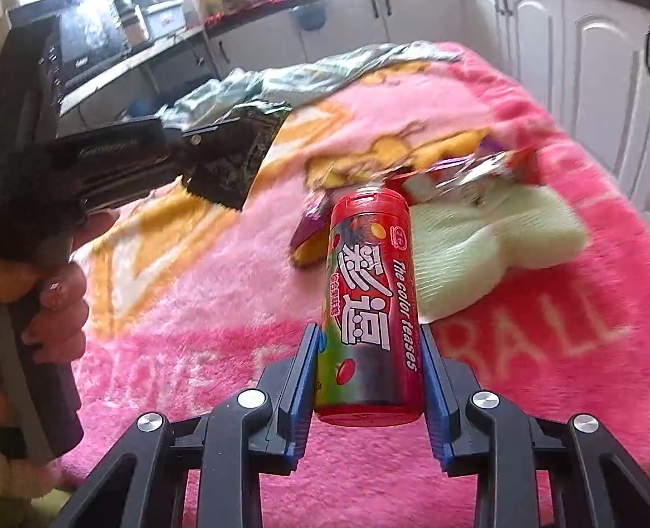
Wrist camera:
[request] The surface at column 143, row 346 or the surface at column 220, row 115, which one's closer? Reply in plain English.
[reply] Pretty sure it's the surface at column 143, row 346.
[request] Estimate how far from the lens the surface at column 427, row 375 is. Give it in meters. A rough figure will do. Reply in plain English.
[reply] I'd say 0.09 meters.
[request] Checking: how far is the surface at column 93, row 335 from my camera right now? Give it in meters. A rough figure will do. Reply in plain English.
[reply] Looks like 0.29 meters.
